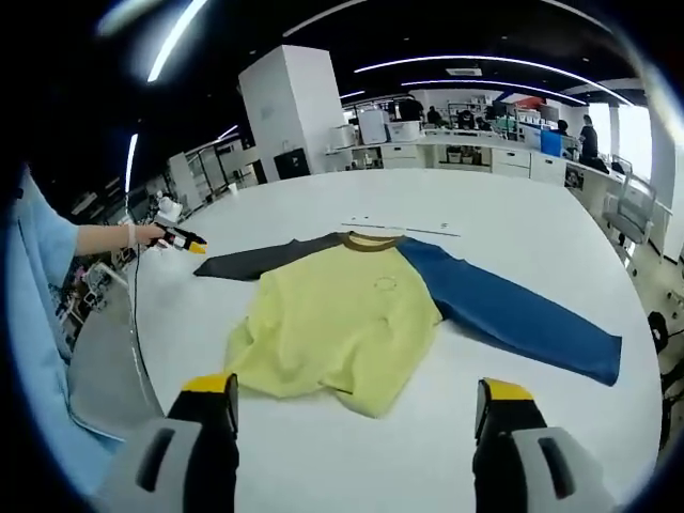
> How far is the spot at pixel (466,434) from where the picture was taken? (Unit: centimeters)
15.4 cm
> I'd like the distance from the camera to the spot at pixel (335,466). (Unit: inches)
6.1 in
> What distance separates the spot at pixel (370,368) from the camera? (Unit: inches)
8.8 in
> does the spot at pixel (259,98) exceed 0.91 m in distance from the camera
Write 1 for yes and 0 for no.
1
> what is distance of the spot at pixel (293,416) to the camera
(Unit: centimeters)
20.5 cm
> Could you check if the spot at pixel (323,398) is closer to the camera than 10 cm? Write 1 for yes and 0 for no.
0
